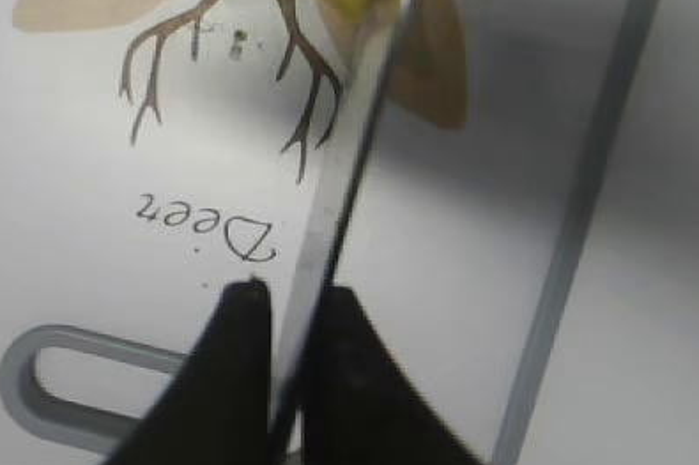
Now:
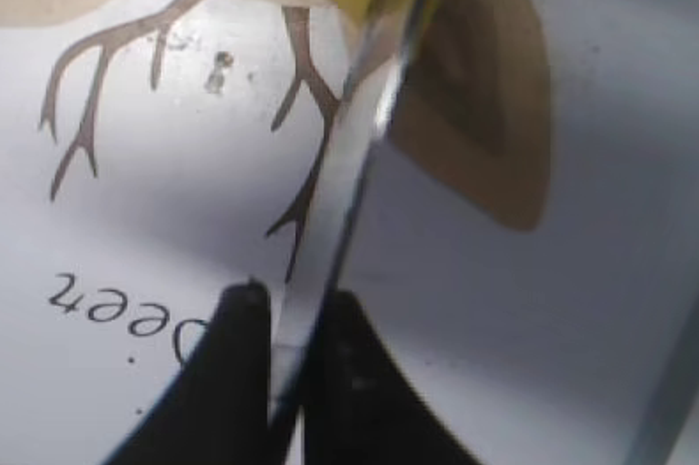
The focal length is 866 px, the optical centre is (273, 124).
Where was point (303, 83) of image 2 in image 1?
[296, 46]
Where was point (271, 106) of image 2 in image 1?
[275, 64]
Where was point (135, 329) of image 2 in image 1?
[197, 228]
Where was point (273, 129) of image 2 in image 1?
[277, 80]
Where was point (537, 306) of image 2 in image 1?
[471, 183]
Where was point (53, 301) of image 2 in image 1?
[140, 214]
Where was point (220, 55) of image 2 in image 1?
[237, 33]
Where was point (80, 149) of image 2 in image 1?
[148, 107]
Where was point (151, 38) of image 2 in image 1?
[190, 26]
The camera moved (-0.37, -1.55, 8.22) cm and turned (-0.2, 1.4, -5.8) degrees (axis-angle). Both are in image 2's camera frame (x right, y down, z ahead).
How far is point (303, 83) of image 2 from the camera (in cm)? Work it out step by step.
Match in image 1: (296, 46)
Lens distortion: small
With the camera's turn undone = (296, 46) rotated by (0.2, -1.4, 5.8) degrees = (283, 45)
Disparity in y = 45 - 83 = -38 px
Pixels from centre = 45 - 124 = -79 px
Depth = (focal length * move down - pixels from centre * move ahead) / disparity = (866 * (-1.55) - (-79) * 8.22) / (-38) = (-1342.3 - (-649.38)) / (-38) = -692.92 / (-38) = 18.2 cm
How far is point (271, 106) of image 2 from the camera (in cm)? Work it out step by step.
Match in image 1: (275, 64)
Lens distortion: small
With the camera's turn undone = (275, 64) rotated by (0.2, -1.4, 5.8) degrees = (260, 60)
Disparity in y = 60 - 106 = -46 px
Pixels from centre = 60 - 124 = -64 px
Depth = (focal length * move down - pixels from centre * move ahead) / disparity = (866 * (-1.55) - (-64) * 8.22) / (-46) = (-1342.3 - (-526.08)) / (-46) = -816.22 / (-46) = 17.7 cm
